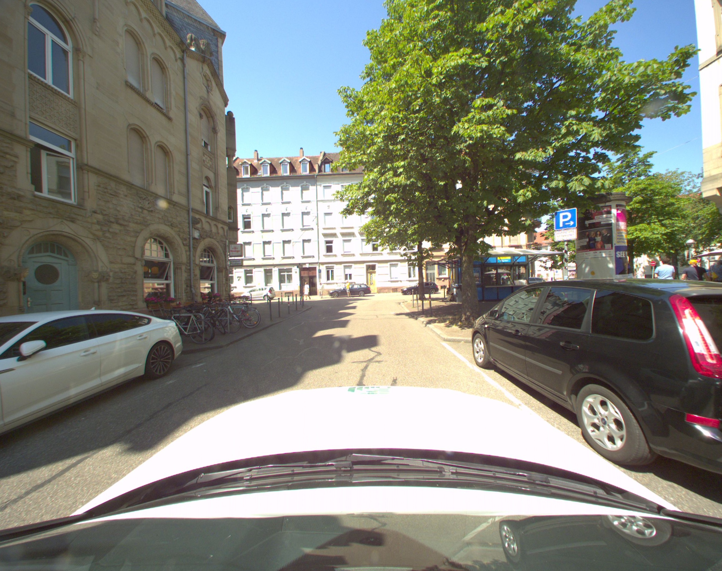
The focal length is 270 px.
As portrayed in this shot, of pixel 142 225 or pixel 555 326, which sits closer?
pixel 555 326

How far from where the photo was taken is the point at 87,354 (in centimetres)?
373

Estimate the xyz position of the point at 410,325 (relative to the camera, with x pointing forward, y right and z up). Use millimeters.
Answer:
(9789, 1631, -1486)

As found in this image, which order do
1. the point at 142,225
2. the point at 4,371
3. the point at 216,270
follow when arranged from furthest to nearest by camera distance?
the point at 216,270, the point at 142,225, the point at 4,371

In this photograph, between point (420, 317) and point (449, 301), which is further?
point (449, 301)

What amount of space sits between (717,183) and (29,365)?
18.2 metres

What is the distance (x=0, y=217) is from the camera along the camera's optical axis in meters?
6.37

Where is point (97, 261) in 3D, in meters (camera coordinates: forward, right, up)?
(8.68, -8.62, 0.70)

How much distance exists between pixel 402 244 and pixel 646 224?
1410cm

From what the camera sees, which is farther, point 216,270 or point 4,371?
point 216,270

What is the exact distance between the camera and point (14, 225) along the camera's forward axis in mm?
6624

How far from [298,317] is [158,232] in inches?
270

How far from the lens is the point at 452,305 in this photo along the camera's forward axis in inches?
593

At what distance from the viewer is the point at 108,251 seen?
8987mm

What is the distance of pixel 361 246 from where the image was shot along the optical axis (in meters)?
35.3

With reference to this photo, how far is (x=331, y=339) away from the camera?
25.2 ft

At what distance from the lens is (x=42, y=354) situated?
10.8ft

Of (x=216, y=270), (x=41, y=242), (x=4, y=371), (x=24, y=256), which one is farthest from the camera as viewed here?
(x=216, y=270)

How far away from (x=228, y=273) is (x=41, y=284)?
924 cm

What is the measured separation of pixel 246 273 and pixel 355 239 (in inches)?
598

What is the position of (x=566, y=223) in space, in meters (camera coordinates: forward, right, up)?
(6.07, 4.51, 1.35)

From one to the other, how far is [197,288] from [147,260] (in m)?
2.92

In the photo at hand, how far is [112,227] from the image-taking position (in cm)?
917
